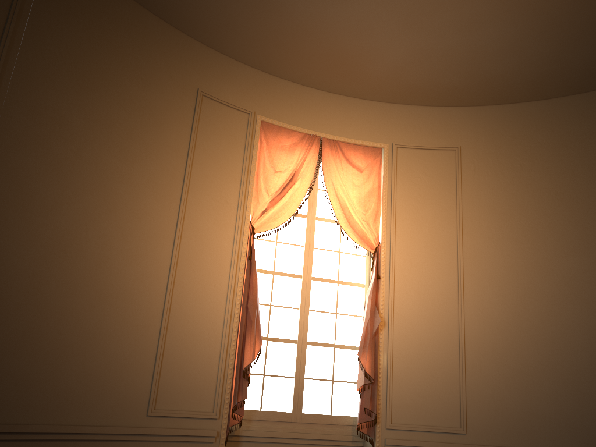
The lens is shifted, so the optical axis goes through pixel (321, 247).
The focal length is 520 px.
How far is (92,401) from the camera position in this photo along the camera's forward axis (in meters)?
3.57

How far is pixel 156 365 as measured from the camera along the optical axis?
3.91m

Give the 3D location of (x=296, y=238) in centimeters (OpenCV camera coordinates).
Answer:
(-25, -8, 506)

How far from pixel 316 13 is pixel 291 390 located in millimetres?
3276

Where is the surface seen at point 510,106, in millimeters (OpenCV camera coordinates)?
(1972, -1467, 5388)

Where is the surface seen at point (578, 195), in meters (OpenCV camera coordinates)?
(2.42, -0.49, 4.88)

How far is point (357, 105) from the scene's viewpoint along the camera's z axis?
545cm

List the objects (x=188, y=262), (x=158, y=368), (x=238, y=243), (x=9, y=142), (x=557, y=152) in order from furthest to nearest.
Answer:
(x=557, y=152) > (x=238, y=243) > (x=188, y=262) > (x=158, y=368) > (x=9, y=142)

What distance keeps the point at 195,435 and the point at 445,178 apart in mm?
3354

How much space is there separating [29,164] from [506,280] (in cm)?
404

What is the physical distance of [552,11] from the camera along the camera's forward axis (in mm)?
4162

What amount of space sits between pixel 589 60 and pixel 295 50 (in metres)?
2.68

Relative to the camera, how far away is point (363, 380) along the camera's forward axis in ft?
15.1

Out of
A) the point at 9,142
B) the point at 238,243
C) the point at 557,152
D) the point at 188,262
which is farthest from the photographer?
the point at 557,152

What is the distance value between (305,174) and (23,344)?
9.17 feet

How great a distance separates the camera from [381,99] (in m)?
5.47

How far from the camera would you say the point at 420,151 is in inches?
211

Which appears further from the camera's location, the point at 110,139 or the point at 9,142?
the point at 110,139

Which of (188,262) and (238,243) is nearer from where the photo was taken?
(188,262)

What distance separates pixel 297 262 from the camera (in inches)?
197

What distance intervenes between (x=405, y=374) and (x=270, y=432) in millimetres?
1306

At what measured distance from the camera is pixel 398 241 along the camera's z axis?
16.6 feet
